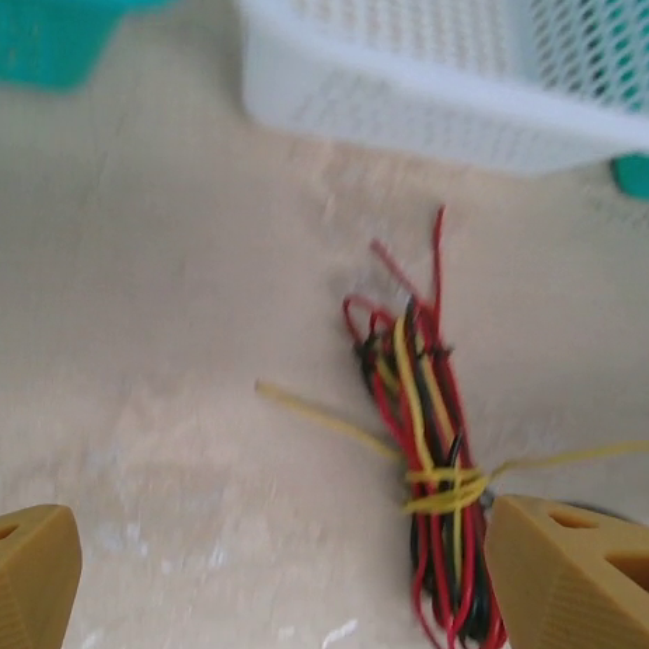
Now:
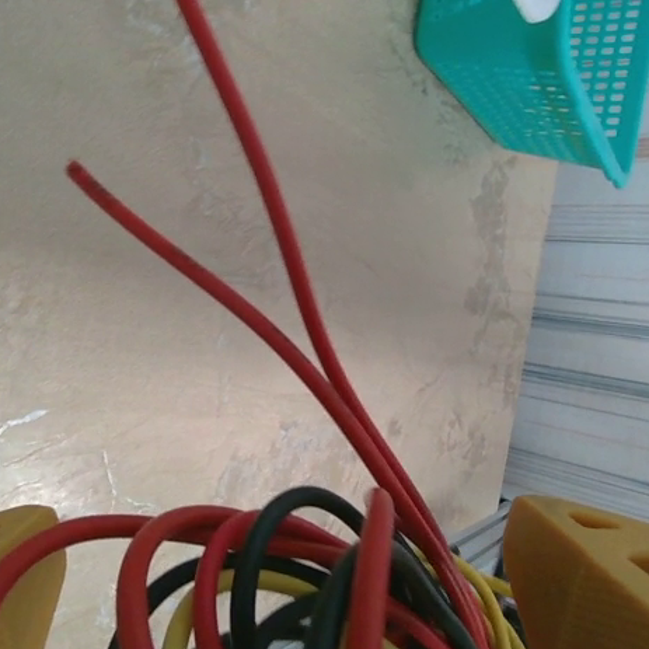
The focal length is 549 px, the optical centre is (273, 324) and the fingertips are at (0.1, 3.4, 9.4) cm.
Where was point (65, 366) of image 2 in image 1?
[363, 581]
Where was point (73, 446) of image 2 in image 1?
out of view
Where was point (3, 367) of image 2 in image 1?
[318, 589]
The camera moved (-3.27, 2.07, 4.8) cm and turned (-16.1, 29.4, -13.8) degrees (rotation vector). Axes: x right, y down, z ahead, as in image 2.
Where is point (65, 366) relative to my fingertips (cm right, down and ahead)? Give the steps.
In image 1: (363, 581)
Lens distortion: small, but the shift is too small to rely on once the turn is undone
Depth ≈ 21.0 cm
Right of the camera = (x - centre x) · depth / focal length = (65 - 273) · 21.0 / 549 = -8.0 cm
Down from the camera = (y - centre y) · depth / focal length = (366 - 324) · 21.0 / 549 = 1.6 cm
Offset = (right, down, depth) - fingertips = (-8.0, 1.6, 21.0) - (0.1, 3.4, 9.4) = (-8.1, -1.8, 11.6) cm
Between the fingers? no
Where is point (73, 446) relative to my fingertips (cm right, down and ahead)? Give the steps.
In image 1: out of view, so can't triangulate
Depth ≈ 21.7 cm
Right of the camera = (x - centre x) · depth / focal length = (73 - 273) · 21.7 / 549 = -7.9 cm
Down from the camera = (y - centre y) · depth / focal length = (446 - 324) · 21.7 / 549 = 4.8 cm
Offset = (right, down, depth) - fingertips = (-7.9, 4.8, 21.7) - (0.1, 3.4, 9.4) = (-8.0, 1.4, 12.3) cm
Between the fingers? no
